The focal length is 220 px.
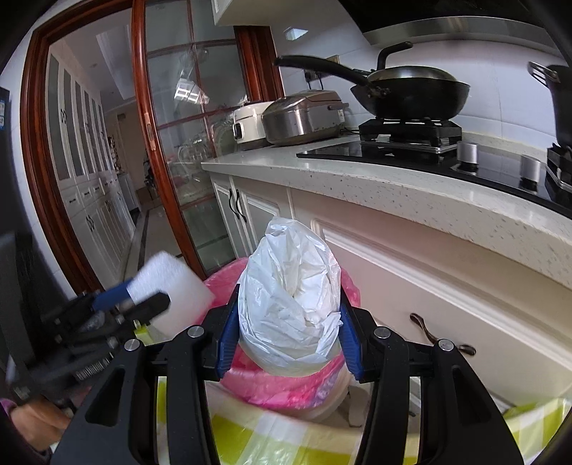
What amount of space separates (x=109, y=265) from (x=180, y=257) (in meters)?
0.71

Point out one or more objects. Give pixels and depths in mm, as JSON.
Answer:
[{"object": "crumpled plastic bag", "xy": [290, 300], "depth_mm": 91}]

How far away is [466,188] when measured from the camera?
0.17 meters

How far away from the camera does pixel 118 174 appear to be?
337.4 centimetres

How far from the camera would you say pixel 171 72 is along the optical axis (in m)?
0.88

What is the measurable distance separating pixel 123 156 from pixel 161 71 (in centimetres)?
426.6

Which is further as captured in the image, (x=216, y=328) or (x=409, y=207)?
(x=409, y=207)

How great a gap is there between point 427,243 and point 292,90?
1227mm

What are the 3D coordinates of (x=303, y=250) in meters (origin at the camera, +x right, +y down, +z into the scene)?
(0.008, 0.007, 0.103)

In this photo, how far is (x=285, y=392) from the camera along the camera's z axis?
203mm

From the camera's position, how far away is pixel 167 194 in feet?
3.57

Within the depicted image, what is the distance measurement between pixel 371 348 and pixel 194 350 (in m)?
0.06

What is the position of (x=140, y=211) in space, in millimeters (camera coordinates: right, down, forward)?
(-3182, -529, 3995)

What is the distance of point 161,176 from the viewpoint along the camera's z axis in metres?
1.03

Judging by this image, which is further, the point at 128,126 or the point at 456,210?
the point at 128,126

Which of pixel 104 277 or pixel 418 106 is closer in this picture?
pixel 418 106

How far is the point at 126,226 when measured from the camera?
2444 mm

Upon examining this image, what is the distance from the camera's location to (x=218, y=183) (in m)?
0.96
